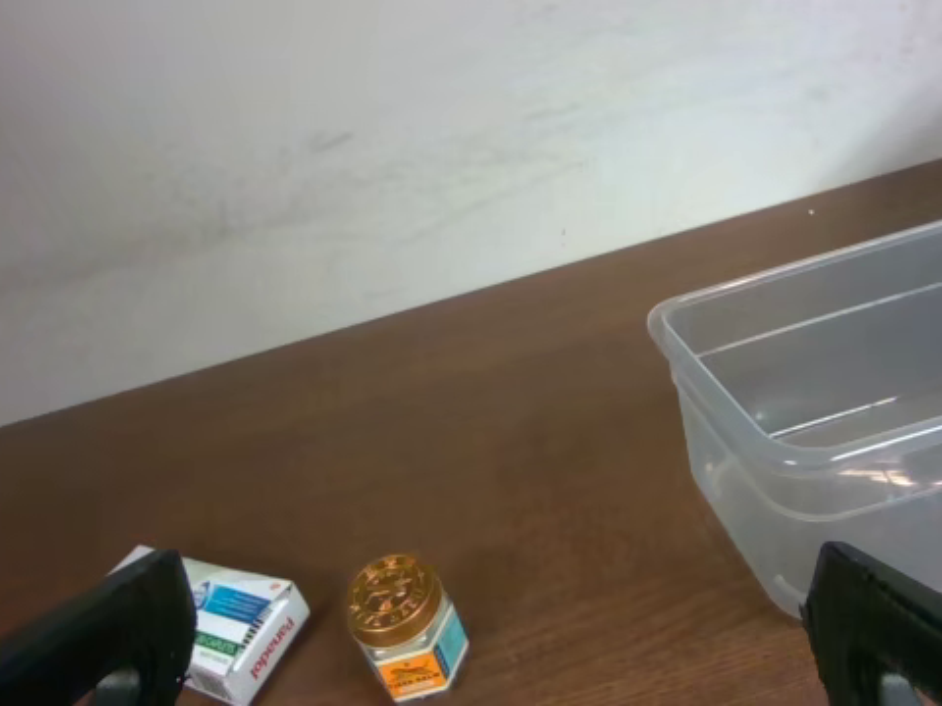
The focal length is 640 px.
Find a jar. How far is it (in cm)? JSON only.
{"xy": [401, 614], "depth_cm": 25.2}
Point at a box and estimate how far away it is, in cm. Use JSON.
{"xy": [250, 605], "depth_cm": 30.1}
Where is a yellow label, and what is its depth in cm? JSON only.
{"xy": [411, 675], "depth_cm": 26.1}
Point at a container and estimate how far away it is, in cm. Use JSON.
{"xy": [907, 408], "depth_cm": 35.0}
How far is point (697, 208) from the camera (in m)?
0.635
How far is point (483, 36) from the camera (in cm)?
53.4
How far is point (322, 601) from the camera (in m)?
0.336
